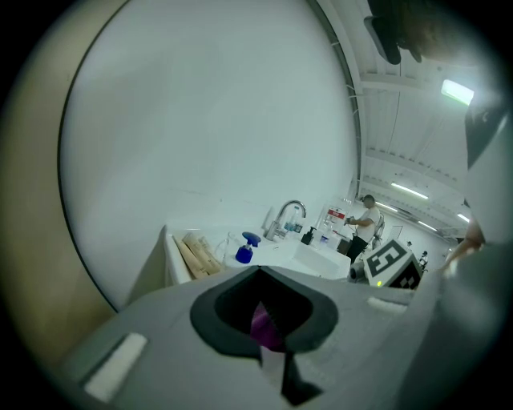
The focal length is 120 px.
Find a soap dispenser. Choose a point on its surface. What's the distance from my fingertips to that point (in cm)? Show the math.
Where the fingertips would meet: at (265, 260), depth: about 11.0 cm
Soap dispenser: at (244, 252), depth: about 22.4 cm
Forward = object depth - fingertip depth = 22.4 - 11.0 = 11.4 cm
Right of the fingertips: about -3.2 cm
Down from the fingertips: about 3.8 cm
Distance = sqrt(forward^2 + right^2 + down^2) = sqrt(11.4^2 + (-3.2)^2 + 3.8^2) = 12.4 cm
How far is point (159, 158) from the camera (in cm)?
27.5
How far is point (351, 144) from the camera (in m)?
1.67
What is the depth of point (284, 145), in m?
0.59
